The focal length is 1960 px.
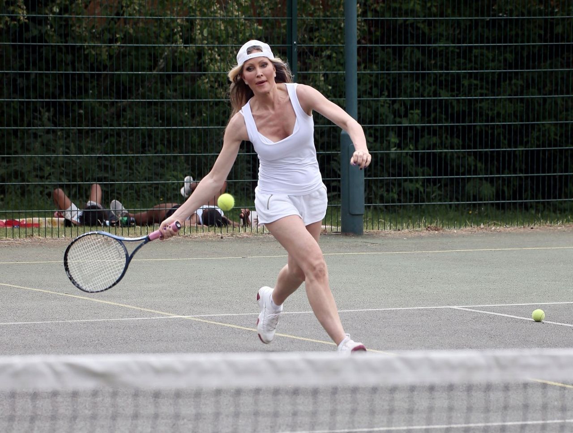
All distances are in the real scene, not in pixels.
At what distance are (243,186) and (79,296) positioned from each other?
29.0 feet

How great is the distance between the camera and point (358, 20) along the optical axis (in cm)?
2570

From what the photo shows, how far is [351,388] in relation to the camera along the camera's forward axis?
380 inches

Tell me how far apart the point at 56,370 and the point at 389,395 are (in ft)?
12.8

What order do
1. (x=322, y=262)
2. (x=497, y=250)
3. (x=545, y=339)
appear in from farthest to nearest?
(x=497, y=250) → (x=545, y=339) → (x=322, y=262)

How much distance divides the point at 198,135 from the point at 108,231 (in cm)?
170

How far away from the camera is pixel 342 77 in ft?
85.3

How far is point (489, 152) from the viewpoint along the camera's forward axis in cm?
2605

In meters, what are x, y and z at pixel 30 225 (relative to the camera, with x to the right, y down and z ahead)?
(-3.24, 0.11, 24.87)

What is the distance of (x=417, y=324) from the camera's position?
13406mm

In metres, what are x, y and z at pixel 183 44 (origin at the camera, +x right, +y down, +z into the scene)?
(-1.29, -2.14, 24.50)

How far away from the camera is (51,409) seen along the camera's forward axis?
8.79m

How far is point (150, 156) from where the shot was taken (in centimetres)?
2431

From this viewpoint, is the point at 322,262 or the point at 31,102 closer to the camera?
the point at 322,262

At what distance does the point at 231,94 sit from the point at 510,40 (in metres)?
14.9

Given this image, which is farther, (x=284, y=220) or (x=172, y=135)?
(x=172, y=135)

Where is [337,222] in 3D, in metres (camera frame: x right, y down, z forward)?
(0.67, 0.08, 25.73)

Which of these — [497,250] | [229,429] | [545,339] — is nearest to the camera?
[229,429]

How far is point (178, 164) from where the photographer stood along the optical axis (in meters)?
24.6

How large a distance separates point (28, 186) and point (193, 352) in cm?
1291

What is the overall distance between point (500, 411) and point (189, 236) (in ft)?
53.1

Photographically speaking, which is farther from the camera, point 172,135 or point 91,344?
point 172,135

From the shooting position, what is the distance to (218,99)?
977 inches
